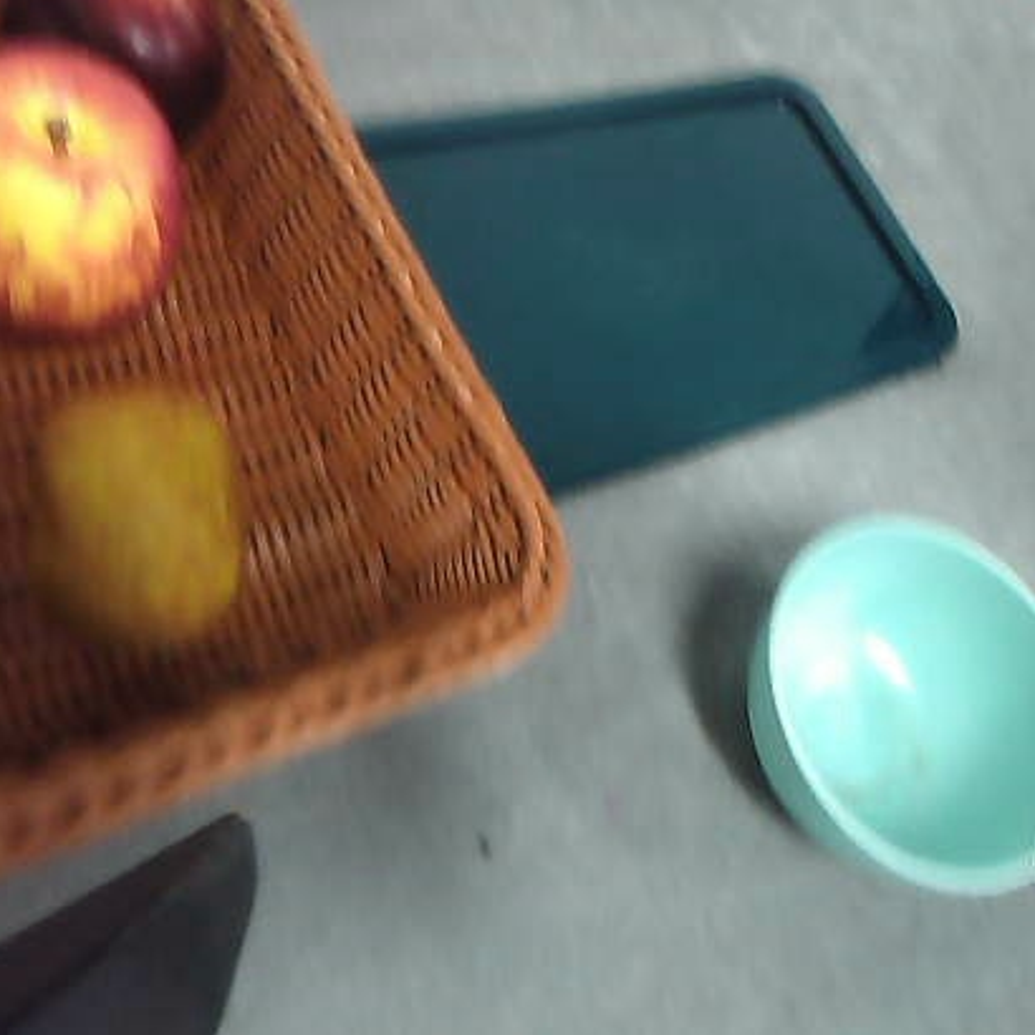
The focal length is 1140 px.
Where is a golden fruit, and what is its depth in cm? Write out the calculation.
Pixel: (137, 513)
Opposite edges: (132, 643), (152, 386)
Size in pixels = √((152 - 132)² + (643 - 386)²) = 258 px
Physical size ≈ 6.8 cm
Depth = focal length × physical size / size in pixels = 1140 × 6.8 / 258 = 30.0 cm
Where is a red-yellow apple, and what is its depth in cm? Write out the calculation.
Pixel: (41, 180)
Opposite edges: (49, 41), (49, 331)
Size in pixels = 331 - 41 = 290 px
Physical size ≈ 7.9 cm
Depth = focal length × physical size / size in pixels = 1140 × 7.9 / 290 = 31.1 cm
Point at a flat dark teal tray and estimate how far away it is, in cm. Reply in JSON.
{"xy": [647, 261], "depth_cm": 47.1}
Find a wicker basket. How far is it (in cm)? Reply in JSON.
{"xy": [331, 589], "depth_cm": 35.5}
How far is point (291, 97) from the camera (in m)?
0.362
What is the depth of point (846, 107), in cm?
56.9
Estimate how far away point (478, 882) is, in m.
0.343
